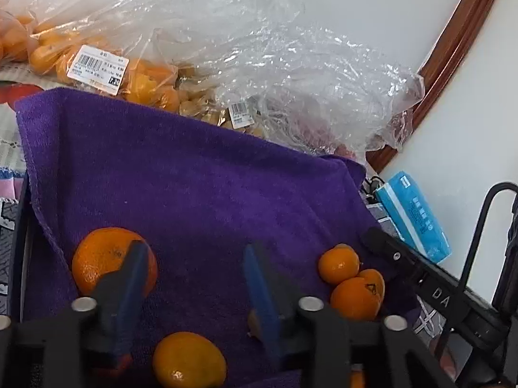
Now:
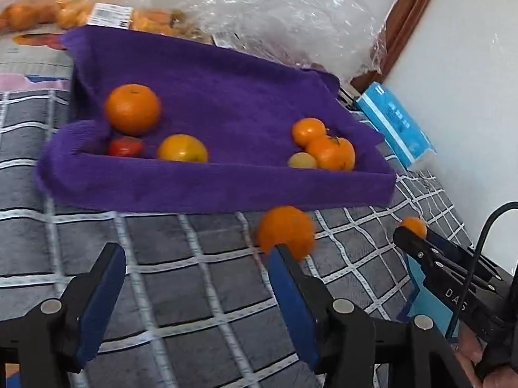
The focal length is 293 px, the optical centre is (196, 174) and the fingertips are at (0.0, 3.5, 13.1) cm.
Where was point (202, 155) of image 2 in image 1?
[215, 373]
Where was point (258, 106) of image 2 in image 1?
[277, 222]
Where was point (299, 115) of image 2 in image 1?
[324, 230]
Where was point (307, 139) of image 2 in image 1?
[337, 278]
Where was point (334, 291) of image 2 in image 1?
out of view
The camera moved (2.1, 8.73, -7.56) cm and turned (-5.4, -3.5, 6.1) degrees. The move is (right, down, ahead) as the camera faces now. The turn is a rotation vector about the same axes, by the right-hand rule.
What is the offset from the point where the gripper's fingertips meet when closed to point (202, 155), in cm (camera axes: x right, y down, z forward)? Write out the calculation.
Match in image 1: (215, 373)
Lens distortion: too large to triangulate
Depth by eye ~ 18.7 cm
Right of the camera = (x - centre x) * depth / focal length = (202 - 196) * 18.7 / 293 = 0.4 cm
Down from the camera = (y - centre y) * depth / focal length = (155 - 174) * 18.7 / 293 = -1.2 cm
From the fingertips = (right, down, depth) - fingertips = (0.4, -1.2, 18.7) - (0.0, 3.5, 13.1) = (0.4, -4.7, 5.6) cm
Between the fingers? no
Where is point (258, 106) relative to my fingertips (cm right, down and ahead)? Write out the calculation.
Match in image 1: (277, 222)
Lens distortion: small
Without the rotation = (277, 222) rotated by (5.4, 3.5, -6.1) degrees = (299, 185)
Shift in y = 185 - 106 = 79 px
Pixels from centre = 185 - 174 = 11 px
Depth = (focal length * move down - pixels from centre * move ahead) / shift = (293 * 8.73 - 11 * (-7.56)) / 79 = (2557.89 - (-83.16)) / 79 = 2641.05 / 79 = 33.4 cm
Right of the camera ~ 7.3 cm
Down from the camera ~ -8.0 cm
From the fingertips = (right, down, depth) - fingertips = (7.3, -8.0, 33.4) - (0.0, 3.5, 13.1) = (7.3, -11.5, 20.3) cm
Between the fingers? no
